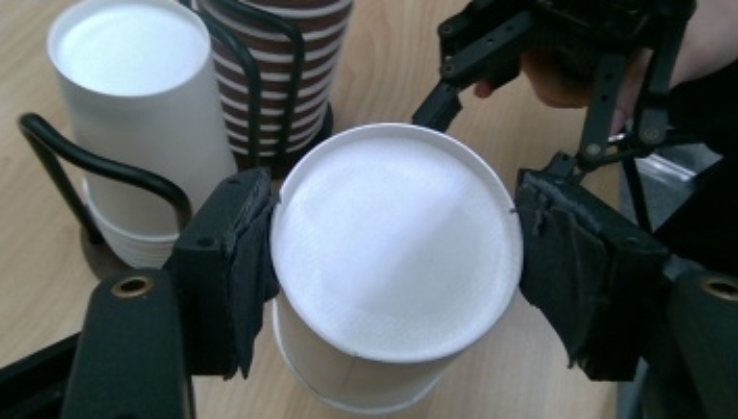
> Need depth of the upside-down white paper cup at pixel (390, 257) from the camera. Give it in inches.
3.9
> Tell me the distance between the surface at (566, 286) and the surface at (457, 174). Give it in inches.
1.5
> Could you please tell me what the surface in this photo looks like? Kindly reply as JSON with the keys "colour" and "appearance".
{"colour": "light brown", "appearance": "wood grain"}
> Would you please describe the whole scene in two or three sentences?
A black gripper is holding an upside-down white paper cup above a light wood-grain surface. Behind it on the left, more white cups and a brown-and-white striped cup or stack stand in black wire holders. Part of a person's hand is visible at the upper right, next to another black mechanical device.
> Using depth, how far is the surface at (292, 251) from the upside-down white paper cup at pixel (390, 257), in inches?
0.8
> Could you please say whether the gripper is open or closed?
Closed around a white cup
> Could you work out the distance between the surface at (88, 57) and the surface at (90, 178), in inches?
2.4
